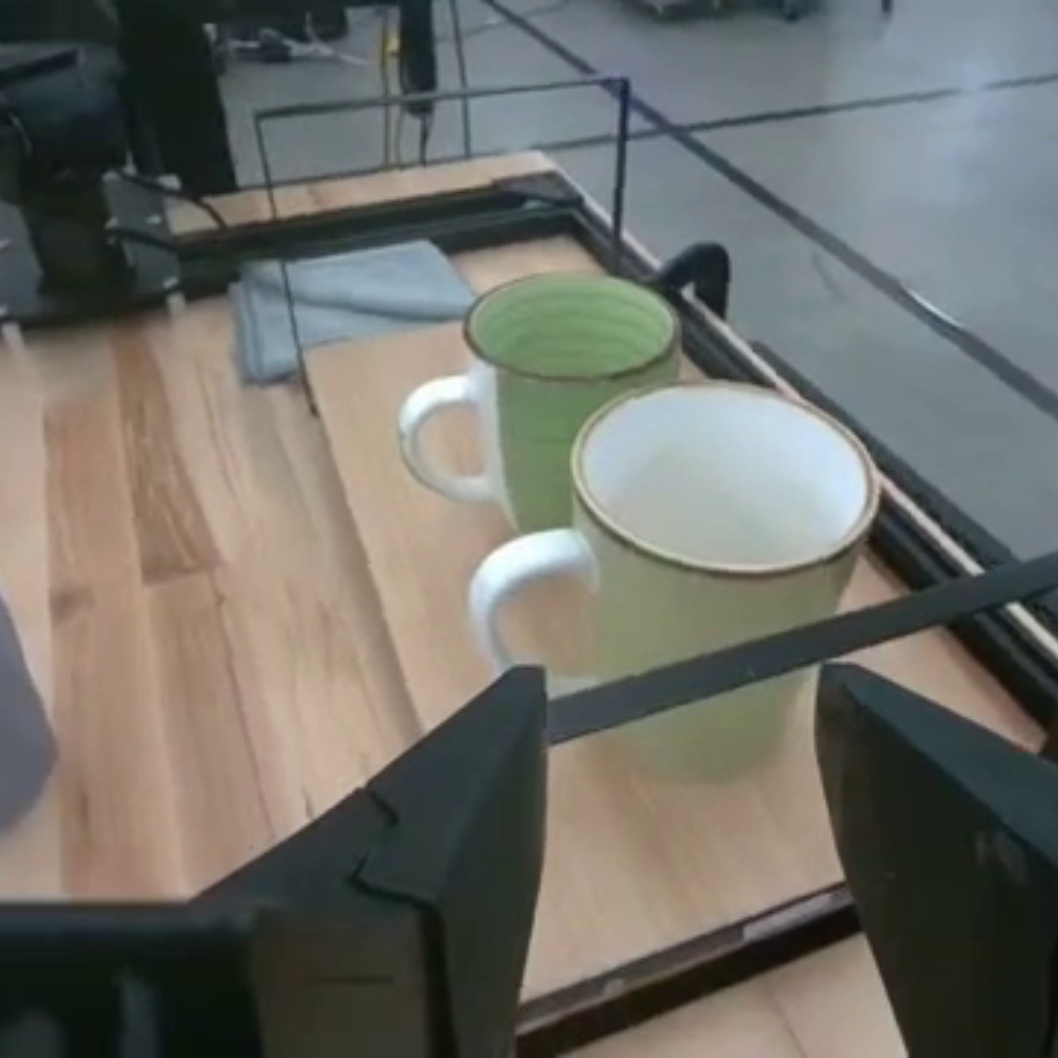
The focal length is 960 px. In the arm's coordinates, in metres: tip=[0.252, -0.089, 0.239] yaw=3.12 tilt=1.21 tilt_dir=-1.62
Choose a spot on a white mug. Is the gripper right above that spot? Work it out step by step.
White mug: at (721, 559)
Spot straight below the gripper: below the picture
Offset right in the picture ≈ 0.034 m
Offset up in the picture ≈ 0.134 m
Picture right, in the arm's axes = (cos(yaw), sin(yaw)) = (cos(3.12), sin(3.12)) = (-1.000, 0.022)
Picture up, in the arm's axes = (-sin(yaw), cos(yaw)) = (-0.022, -1.000)
Move = offset right × picture right + offset up × picture up = 0.034 × (-1.000, 0.022) + 0.134 × (-0.022, -1.000) = (-0.037, -0.133) m
Target = tip + move = (0.252, -0.089) + (-0.037, -0.133) = (0.215, -0.222) m
Distance to move = √((-0.037)² + (-0.133)²) = 0.138 m
Lined up (within 0.02 m)? 0.138 ≥ 0.02, so no
